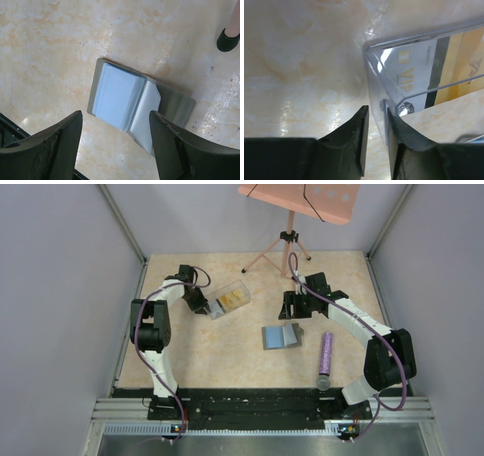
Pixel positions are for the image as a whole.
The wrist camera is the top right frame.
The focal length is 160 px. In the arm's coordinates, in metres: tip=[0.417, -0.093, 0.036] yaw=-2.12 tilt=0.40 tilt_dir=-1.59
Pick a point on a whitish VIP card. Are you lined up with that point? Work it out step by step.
Whitish VIP card: pixel (410, 71)
Going straight down, the gripper lands at: (370, 98)
Error right in the picture ≈ 0.039 m
Error up in the picture ≈ 0.026 m
Picture right, in the arm's axes = (cos(yaw), sin(yaw)) = (cos(-2.12), sin(-2.12)) = (-0.522, -0.853)
Picture up, in the arm's axes = (-sin(yaw), cos(yaw)) = (0.853, -0.522)
Move = error right · picture right + error up · picture up = 0.039 · (-0.522, -0.853) + 0.026 · (0.853, -0.522) = (0.002, -0.047) m
Goal = tip + move = (0.417, -0.093) + (0.002, -0.047) = (0.419, -0.140) m
Length of the move = √(0.002² + (-0.047)²) = 0.047 m
Lined up (within 0.02 m)? 0.047 ≥ 0.02, so no
